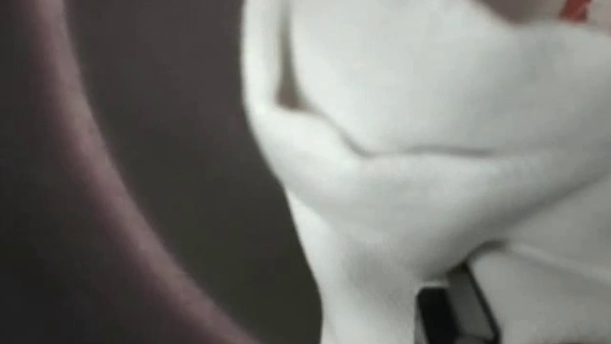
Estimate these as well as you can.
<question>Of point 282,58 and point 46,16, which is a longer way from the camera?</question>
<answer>point 46,16</answer>
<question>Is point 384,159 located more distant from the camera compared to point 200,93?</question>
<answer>no</answer>
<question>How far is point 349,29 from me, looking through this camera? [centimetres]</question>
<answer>about 14.0 cm</answer>
